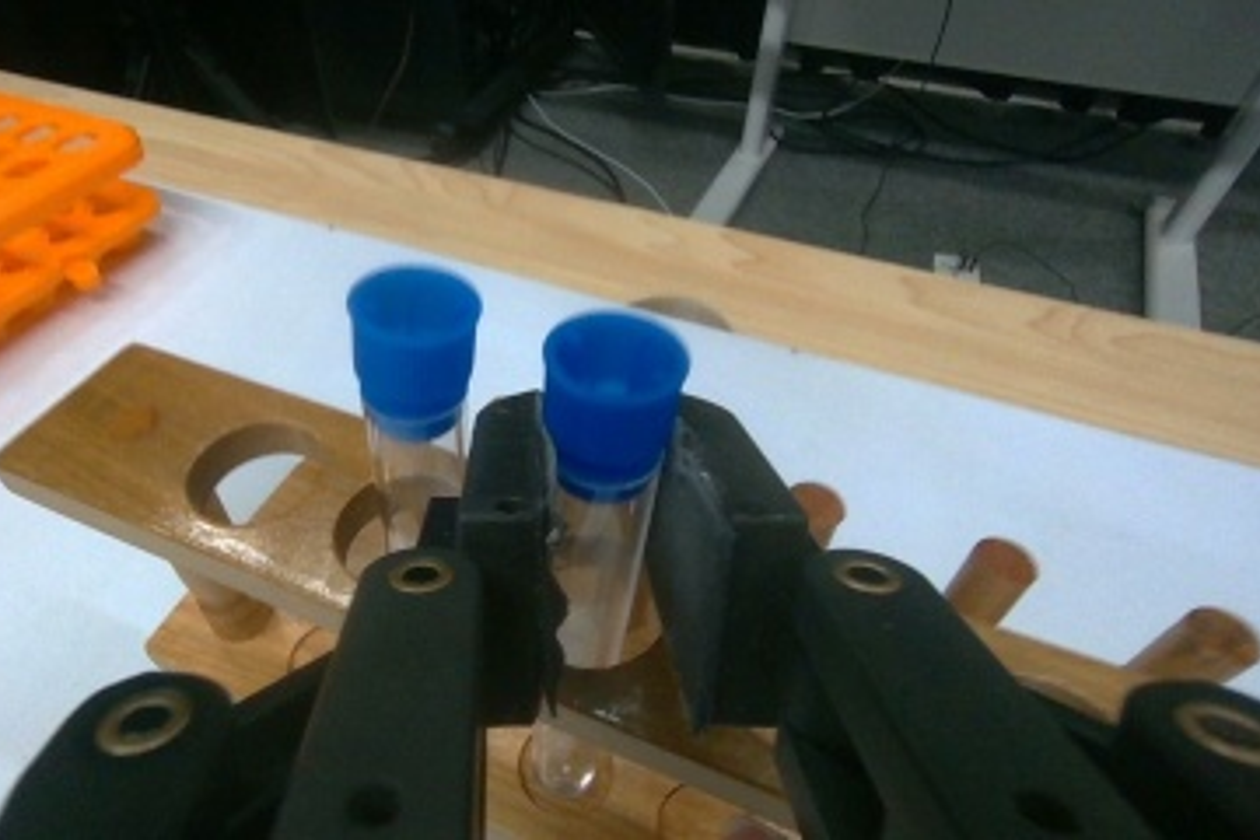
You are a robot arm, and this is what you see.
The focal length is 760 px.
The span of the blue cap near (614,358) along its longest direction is 1.9 cm.
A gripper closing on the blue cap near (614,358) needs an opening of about 1.3 cm.
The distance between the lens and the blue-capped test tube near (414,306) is 9.4 cm.
